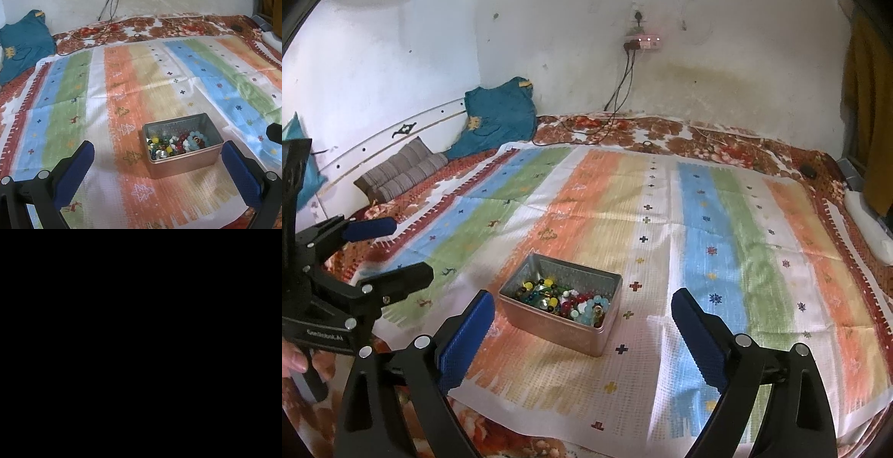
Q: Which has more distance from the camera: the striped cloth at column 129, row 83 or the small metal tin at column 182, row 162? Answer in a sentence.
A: The striped cloth sits farther back.
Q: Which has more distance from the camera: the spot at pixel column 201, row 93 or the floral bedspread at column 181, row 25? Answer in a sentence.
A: The floral bedspread at column 181, row 25 sits farther back.
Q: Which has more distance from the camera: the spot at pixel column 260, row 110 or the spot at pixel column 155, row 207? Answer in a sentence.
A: The spot at pixel column 260, row 110 sits farther back.
